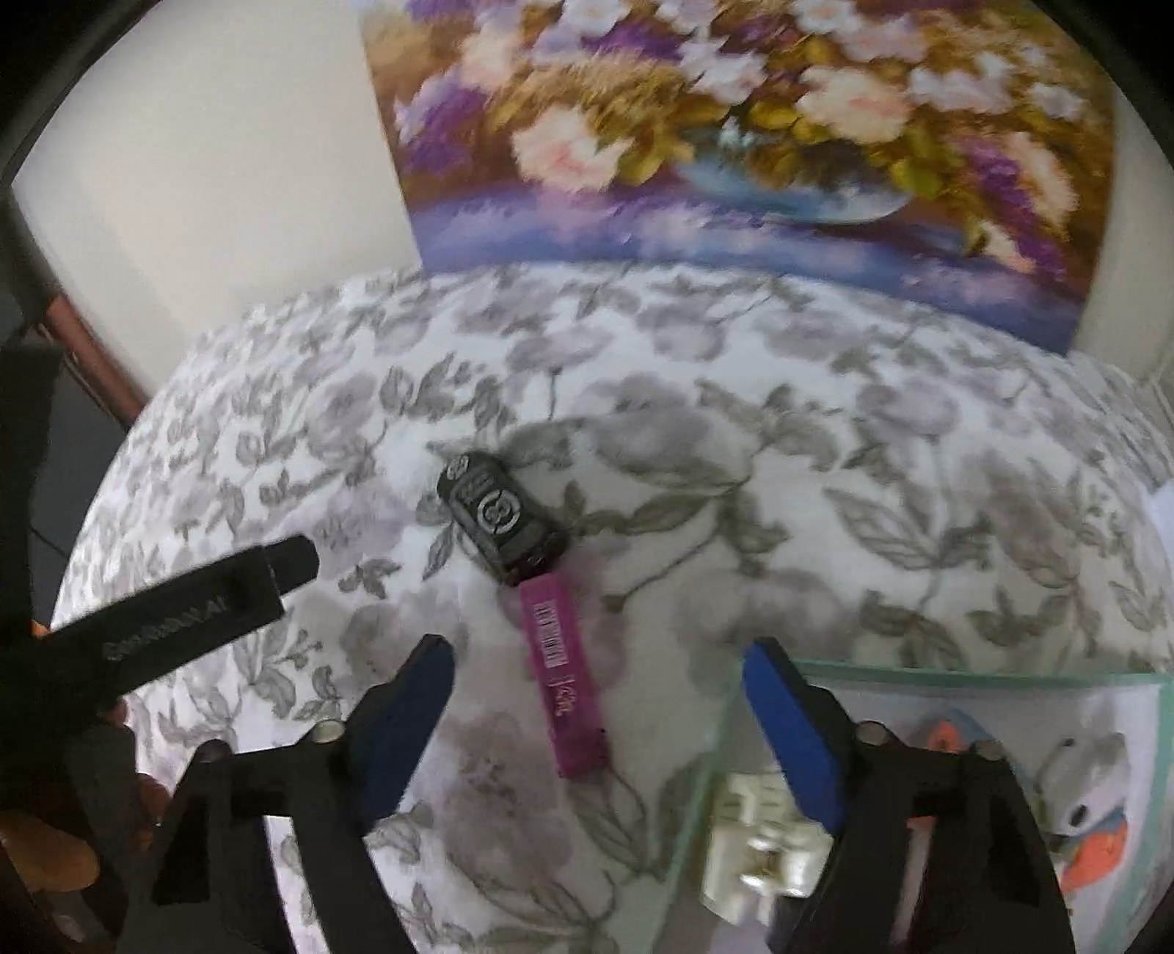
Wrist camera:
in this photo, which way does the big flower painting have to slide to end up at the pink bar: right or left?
left
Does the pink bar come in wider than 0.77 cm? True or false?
true
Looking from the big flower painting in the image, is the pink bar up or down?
down
